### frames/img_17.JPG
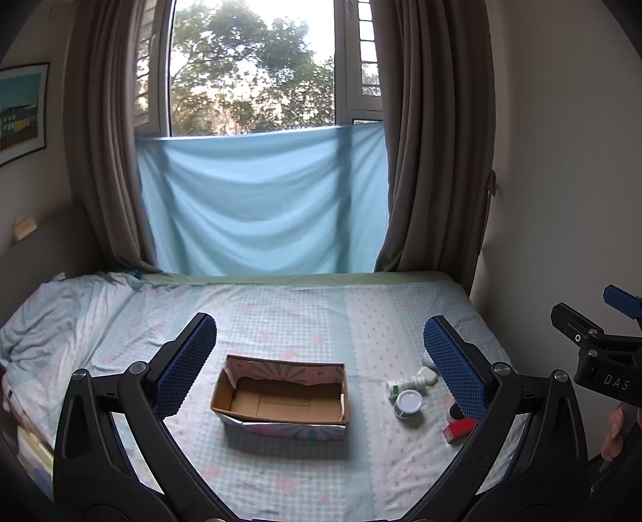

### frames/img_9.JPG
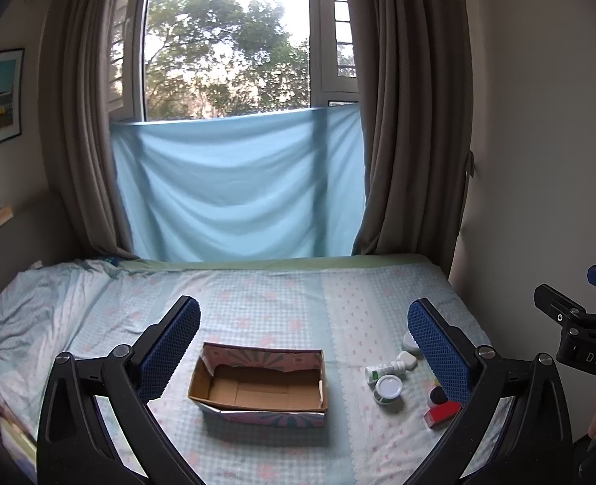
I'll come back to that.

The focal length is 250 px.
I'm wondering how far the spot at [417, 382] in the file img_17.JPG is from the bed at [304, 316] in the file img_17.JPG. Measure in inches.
17.7 inches

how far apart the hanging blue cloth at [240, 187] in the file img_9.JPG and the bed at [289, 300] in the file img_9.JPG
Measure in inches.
23.0 inches

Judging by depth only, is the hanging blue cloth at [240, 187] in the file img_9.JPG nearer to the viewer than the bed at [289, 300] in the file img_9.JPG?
no

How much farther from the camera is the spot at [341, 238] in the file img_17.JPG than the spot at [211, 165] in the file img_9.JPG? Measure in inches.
6.7 inches

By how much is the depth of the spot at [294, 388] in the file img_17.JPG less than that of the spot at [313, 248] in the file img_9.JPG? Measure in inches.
28.0 inches

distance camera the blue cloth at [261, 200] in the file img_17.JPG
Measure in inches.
44.9 inches

